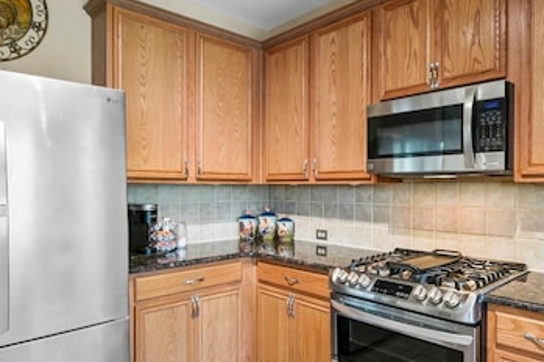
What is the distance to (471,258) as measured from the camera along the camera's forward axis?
2.15m

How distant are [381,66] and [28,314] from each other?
2049mm

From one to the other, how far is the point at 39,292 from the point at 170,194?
4.11ft

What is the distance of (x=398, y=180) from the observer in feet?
7.99

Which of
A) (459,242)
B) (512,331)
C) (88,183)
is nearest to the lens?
(512,331)

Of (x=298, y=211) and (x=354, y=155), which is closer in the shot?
(x=354, y=155)

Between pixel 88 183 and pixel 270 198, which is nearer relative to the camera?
pixel 88 183

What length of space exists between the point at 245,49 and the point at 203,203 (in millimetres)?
1162

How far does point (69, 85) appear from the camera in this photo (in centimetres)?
183

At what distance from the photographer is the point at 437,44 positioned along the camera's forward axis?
1986mm

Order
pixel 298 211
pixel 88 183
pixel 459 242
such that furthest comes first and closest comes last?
pixel 298 211, pixel 459 242, pixel 88 183

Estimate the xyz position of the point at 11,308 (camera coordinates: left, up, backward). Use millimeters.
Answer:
(1000, -498, -1677)

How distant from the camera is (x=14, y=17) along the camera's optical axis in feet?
7.64

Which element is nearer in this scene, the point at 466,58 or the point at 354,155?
the point at 466,58

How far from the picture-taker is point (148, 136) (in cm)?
251

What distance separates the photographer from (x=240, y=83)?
2948mm

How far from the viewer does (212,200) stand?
10.2 feet

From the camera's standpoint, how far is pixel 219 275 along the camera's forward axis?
255 cm

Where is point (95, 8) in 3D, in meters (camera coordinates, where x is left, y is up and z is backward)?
(0.99, 0.99, -2.48)

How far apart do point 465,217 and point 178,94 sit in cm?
188

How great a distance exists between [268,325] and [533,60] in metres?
2.06

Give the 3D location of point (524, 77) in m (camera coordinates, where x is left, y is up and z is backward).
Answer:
(-1.11, 0.45, -1.68)

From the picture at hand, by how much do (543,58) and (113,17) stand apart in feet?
7.20
